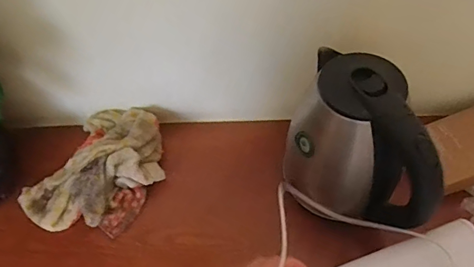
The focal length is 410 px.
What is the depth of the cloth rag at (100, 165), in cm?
60.7
